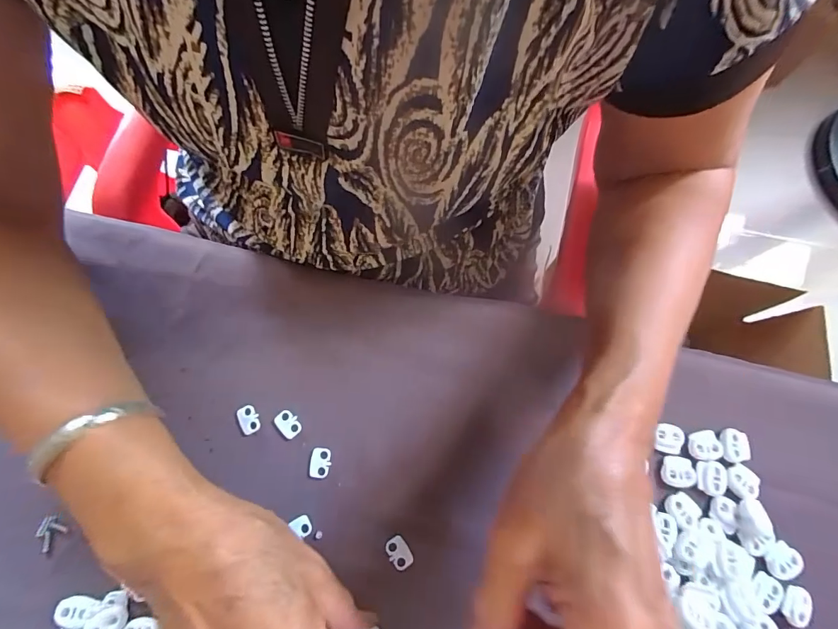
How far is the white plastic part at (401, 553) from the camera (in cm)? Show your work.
Endpoints: (390, 537), (407, 569)
Real size ≈ 2.2 cm
Size in the image = √((407 − 390)² + (569 − 537)²) = 36 px
Focal length ≈ 410 px
Distance from the camera = focal length × real size / size in the image = 410 × 2.2 / 36 = 25.1 cm
